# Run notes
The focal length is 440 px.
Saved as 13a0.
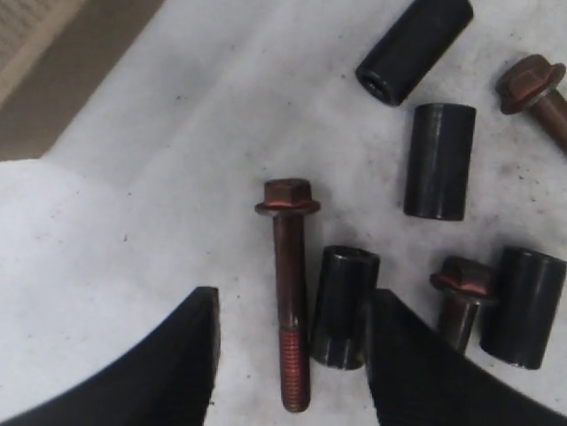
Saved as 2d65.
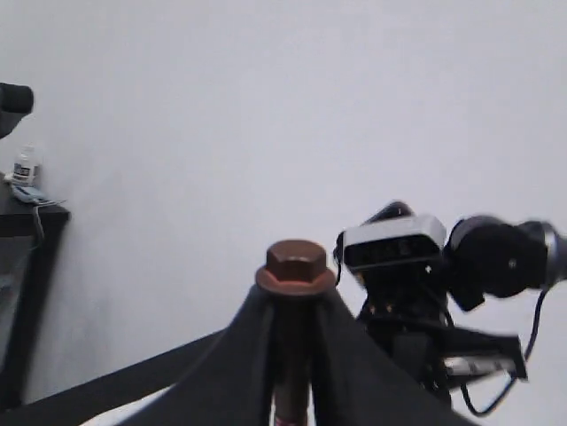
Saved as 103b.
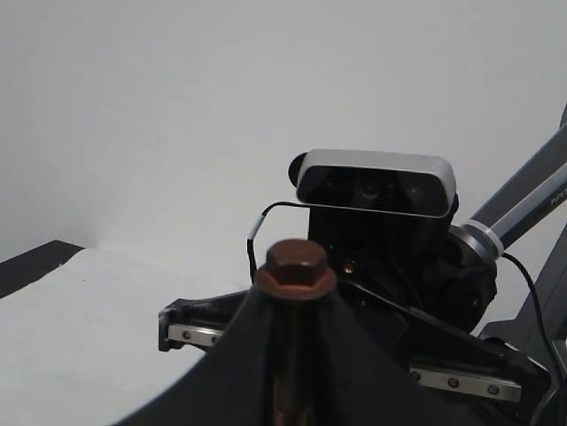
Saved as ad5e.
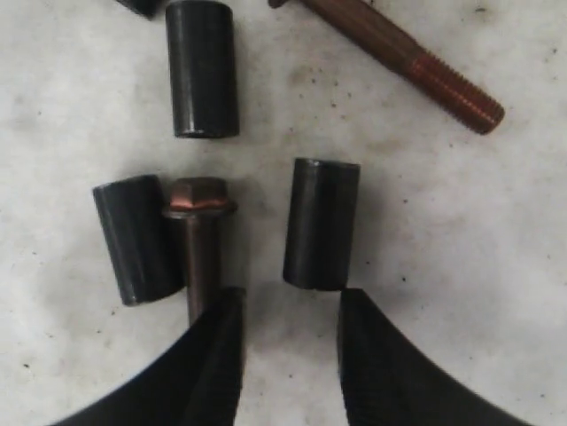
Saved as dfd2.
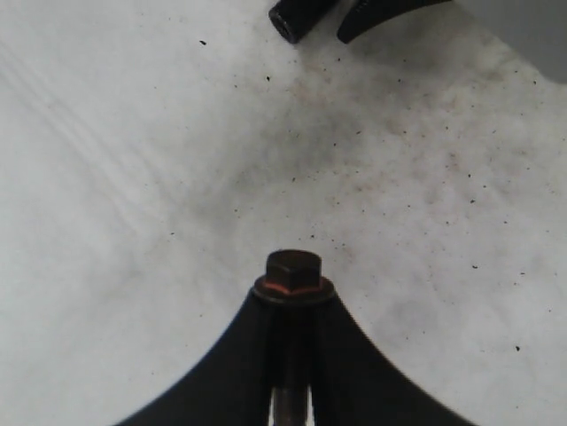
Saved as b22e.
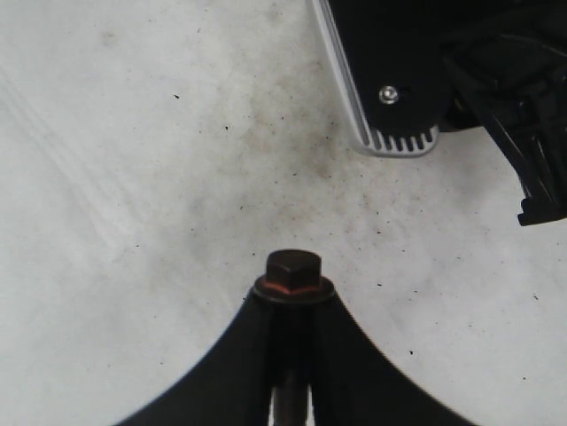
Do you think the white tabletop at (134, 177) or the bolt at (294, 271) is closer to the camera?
The bolt, by the look of it.

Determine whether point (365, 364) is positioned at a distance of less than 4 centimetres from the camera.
nope

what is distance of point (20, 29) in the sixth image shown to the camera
Somewhere near 25.2 centimetres.

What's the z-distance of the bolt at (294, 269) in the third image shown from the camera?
It's 9.6 centimetres away.

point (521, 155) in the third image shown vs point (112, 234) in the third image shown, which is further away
Point (112, 234) in the third image shown is further away.

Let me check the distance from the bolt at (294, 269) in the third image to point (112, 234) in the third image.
Estimated: 77.0 centimetres.

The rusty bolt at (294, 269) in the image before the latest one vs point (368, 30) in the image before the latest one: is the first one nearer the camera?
yep

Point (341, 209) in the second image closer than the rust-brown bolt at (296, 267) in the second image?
nope

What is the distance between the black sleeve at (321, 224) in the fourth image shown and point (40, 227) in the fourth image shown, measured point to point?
Somewhere around 9.0 centimetres.

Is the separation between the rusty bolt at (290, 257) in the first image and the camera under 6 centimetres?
nope

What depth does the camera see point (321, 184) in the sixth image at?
Approximately 25.1 centimetres.

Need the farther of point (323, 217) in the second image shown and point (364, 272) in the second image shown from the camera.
My answer is point (323, 217) in the second image shown.

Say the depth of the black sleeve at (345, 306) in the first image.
The camera is 13.1 centimetres from the black sleeve at (345, 306) in the first image.

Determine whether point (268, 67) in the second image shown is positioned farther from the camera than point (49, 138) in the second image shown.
nope

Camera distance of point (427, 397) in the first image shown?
8.3 centimetres from the camera.

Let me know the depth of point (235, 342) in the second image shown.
I'd estimate 8.6 centimetres.

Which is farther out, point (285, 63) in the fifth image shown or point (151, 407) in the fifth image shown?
point (285, 63) in the fifth image shown

